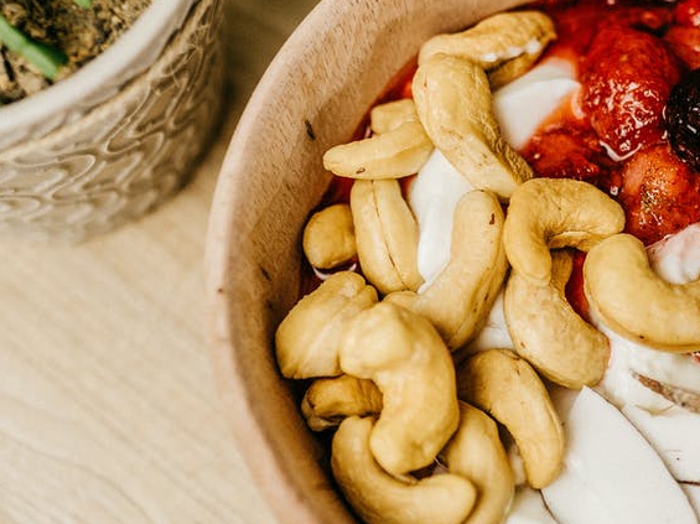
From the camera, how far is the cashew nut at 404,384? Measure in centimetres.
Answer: The camera is 16.3 centimetres from the cashew nut at 404,384.
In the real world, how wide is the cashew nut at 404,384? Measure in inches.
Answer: 0.6 inches wide.
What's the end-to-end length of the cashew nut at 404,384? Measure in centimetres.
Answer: Roughly 2.4 centimetres.
